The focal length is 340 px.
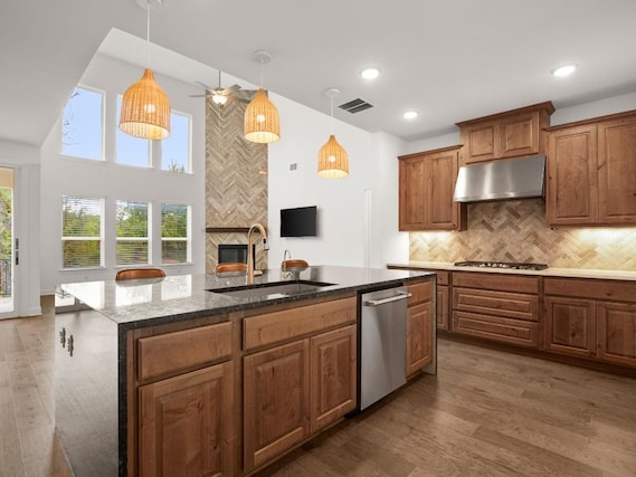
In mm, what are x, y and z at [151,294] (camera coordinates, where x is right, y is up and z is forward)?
(-881, -295, 1783)

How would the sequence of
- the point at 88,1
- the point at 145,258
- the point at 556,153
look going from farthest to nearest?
the point at 145,258
the point at 556,153
the point at 88,1

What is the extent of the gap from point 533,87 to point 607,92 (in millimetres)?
858

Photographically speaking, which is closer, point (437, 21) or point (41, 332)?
point (437, 21)

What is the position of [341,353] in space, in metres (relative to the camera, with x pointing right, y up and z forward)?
(0.14, -0.71, 2.14)

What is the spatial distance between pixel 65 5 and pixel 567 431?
3.99 meters

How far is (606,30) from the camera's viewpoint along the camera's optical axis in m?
2.51

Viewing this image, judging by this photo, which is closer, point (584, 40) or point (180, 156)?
point (584, 40)

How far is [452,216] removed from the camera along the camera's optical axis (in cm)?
452

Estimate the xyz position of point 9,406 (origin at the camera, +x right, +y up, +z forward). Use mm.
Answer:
(-2200, -1195, 2365)

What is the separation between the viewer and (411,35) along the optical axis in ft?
8.24

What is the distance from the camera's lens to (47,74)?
9.26ft

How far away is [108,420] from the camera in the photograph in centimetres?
127

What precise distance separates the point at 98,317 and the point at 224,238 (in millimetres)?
7155

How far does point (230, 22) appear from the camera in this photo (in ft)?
7.46

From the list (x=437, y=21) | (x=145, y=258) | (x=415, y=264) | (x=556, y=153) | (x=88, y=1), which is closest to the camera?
(x=88, y=1)

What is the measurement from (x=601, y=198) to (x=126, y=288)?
4306mm

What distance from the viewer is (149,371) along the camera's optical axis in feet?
4.10

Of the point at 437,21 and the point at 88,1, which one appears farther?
the point at 437,21

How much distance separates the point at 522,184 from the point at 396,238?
5.60 feet

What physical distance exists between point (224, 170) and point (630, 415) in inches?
317

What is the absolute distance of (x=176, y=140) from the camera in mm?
7899

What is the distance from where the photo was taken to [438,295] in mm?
4249
